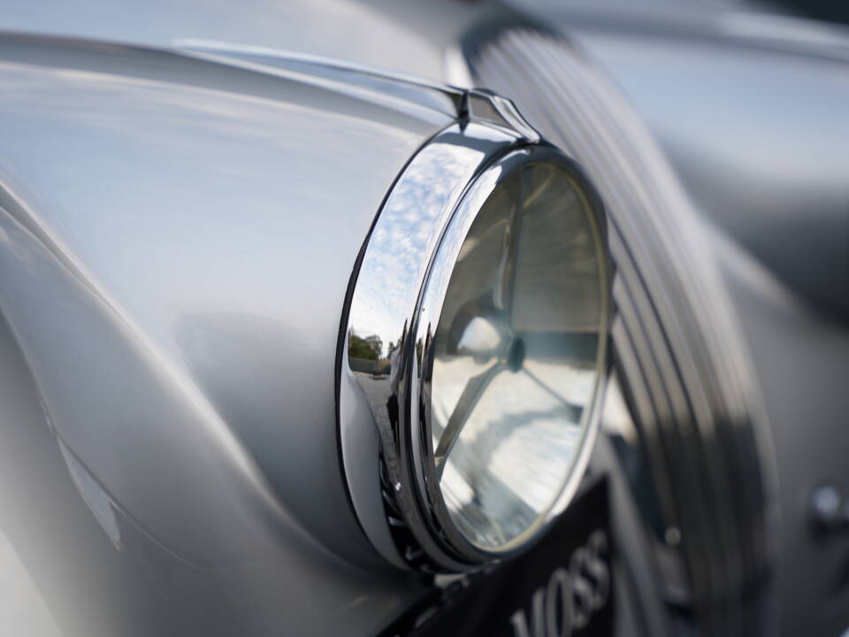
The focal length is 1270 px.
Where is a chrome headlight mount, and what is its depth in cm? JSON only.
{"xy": [475, 346], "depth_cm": 54.2}
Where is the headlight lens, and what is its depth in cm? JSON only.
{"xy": [517, 356], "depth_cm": 56.2}
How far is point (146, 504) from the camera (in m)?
0.500
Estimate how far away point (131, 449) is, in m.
0.498
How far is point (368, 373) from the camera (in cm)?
50.9
